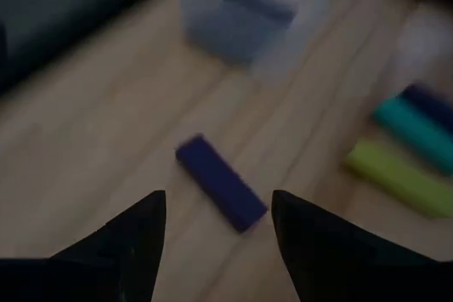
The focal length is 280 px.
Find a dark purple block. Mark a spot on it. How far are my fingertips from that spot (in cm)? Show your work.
Where the fingertips would meet: pixel (219, 203), depth ≈ 11.0 cm
Dark purple block: pixel (236, 200), depth ≈ 18.6 cm
Forward = object depth - fingertip depth = 18.6 - 11.0 = 7.6 cm
Right of the fingertips ≈ 1.9 cm
Down from the fingertips ≈ 1.1 cm
Distance = sqrt(forward^2 + right^2 + down^2) = sqrt(7.6^2 + 1.9^2 + 1.1^2) = 7.9 cm
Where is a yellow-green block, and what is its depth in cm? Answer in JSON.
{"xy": [433, 196], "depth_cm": 19.6}
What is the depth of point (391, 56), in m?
0.28
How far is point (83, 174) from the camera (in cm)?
20.5
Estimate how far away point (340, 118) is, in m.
0.24
